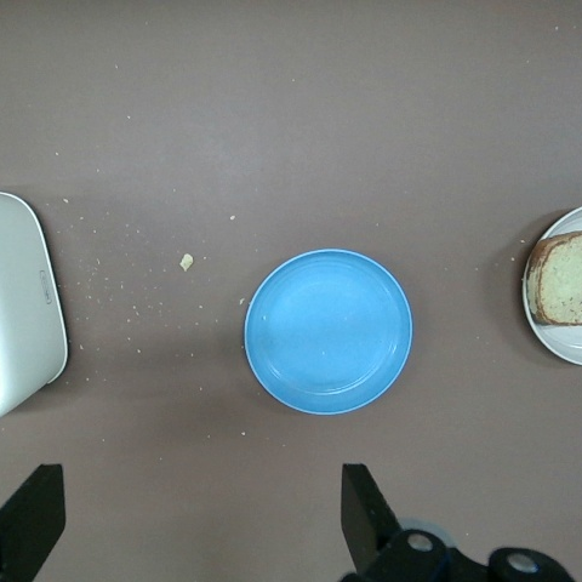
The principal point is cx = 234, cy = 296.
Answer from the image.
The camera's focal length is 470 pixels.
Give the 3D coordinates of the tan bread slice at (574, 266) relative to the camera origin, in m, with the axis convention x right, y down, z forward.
(0.391, -0.034, 0.535)

